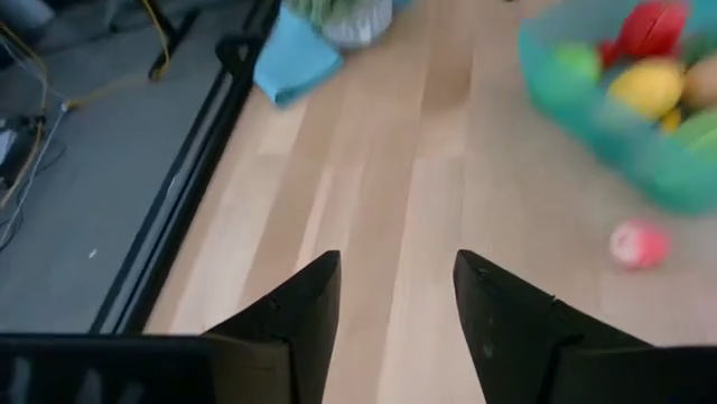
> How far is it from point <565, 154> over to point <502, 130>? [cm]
My estimate is 5.7 centimeters.
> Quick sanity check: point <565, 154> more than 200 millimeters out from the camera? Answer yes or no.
Yes
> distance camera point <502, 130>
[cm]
Approximately 32.6 centimeters.
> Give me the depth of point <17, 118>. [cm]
Roughly 253.0 centimeters.
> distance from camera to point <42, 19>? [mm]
I'd say 3659 millimeters.
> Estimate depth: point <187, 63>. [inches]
It's 93.4 inches away.
